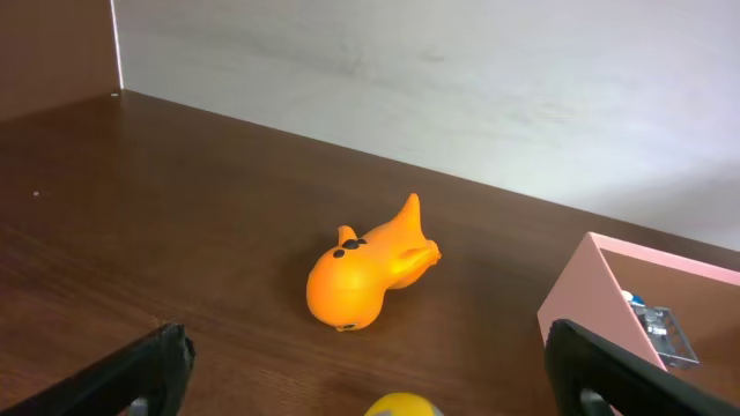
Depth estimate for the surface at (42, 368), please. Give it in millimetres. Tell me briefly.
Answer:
The surface at (42, 368) is at a depth of 236 millimetres.
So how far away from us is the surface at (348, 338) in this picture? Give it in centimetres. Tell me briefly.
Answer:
The surface at (348, 338) is at a depth of 30.5 centimetres.
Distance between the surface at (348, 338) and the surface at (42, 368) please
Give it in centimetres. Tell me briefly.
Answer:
As the crow flies, the surface at (348, 338) to the surface at (42, 368) is 20.3 centimetres.
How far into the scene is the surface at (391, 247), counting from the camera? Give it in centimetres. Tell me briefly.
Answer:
The camera is separated from the surface at (391, 247) by 32.3 centimetres.
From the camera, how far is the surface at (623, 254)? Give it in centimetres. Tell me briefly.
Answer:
Measured from the camera, the surface at (623, 254) is 31.0 centimetres away.
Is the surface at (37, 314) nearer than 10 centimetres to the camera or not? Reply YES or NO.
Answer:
NO
